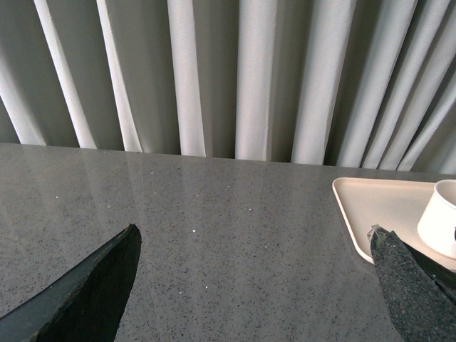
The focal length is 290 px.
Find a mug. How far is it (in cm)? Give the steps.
Position in the image: (437, 221)
Edge pixels: (436, 183), (436, 251)
Size in pixels = 251 − 183 = 68 px
Actual size ≈ 10.0 cm
Distance = focal length × actual size ÷ size in pixels = 290 × 10.0 ÷ 68 = 42.6 cm
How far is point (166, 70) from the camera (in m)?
0.614
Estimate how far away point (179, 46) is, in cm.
53.6
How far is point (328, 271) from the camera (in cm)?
39.0
